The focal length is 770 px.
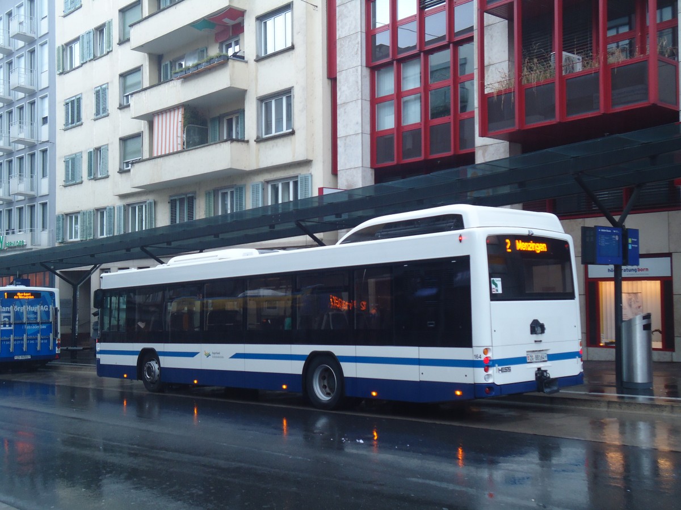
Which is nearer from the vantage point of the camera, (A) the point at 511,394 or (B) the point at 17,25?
(A) the point at 511,394

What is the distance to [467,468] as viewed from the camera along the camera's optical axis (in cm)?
809

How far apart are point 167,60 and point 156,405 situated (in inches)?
896

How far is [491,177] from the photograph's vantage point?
14.3 m

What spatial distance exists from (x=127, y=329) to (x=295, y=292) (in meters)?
6.20

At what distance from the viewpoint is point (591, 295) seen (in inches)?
814

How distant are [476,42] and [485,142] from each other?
2726 mm

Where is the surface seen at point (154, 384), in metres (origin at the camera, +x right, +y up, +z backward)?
(-4.19, -2.91, -17.27)

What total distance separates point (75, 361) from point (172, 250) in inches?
244

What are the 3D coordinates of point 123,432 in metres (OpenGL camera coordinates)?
(-3.19, -2.61, -11.31)

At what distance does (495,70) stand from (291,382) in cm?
1136

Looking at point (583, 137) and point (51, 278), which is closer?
point (583, 137)

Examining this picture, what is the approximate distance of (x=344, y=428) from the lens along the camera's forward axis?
1114 cm

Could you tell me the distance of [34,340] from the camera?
25688mm

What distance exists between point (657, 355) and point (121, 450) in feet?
46.6

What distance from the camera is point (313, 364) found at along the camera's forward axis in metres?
13.5

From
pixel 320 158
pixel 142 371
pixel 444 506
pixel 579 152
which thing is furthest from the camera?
pixel 320 158

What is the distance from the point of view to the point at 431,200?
634 inches

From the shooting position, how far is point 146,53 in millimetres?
34438

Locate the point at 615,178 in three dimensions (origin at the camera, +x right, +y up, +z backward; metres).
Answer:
(5.13, 1.42, -14.35)

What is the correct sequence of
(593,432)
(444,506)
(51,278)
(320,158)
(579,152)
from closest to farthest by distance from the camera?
(444,506)
(593,432)
(579,152)
(320,158)
(51,278)

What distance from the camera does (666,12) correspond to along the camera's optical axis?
18672 mm

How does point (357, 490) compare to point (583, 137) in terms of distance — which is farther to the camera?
point (583, 137)
